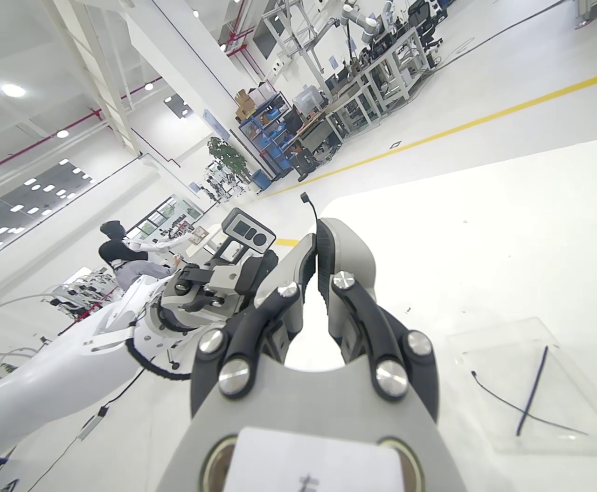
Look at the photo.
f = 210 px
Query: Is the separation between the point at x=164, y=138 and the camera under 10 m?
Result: Yes.
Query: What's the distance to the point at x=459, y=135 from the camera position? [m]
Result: Approx. 1.998 m.
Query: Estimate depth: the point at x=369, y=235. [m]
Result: Approx. 0.547 m.
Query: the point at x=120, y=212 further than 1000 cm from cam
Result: No.
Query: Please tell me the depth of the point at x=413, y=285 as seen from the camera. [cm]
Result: Approx. 36.9 cm.
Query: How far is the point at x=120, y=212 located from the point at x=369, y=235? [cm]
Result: Approx. 736.7 cm.
